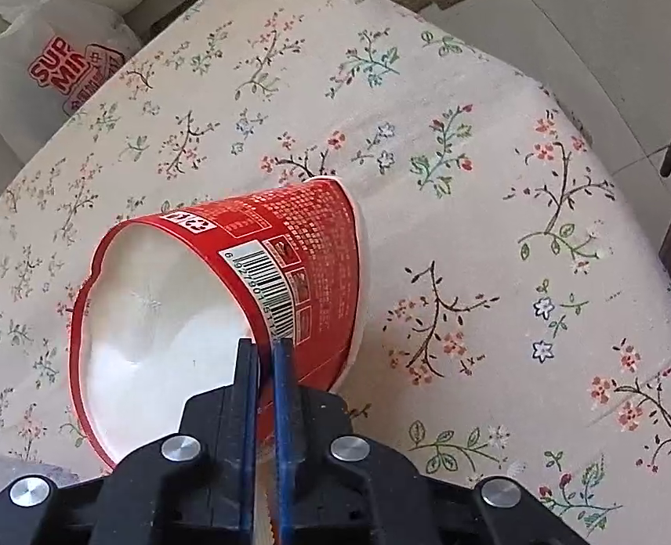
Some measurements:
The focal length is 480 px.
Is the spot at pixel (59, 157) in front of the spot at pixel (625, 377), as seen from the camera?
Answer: nope
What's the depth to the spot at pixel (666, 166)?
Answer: about 212 mm
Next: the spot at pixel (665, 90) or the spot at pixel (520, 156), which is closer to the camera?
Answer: the spot at pixel (520, 156)
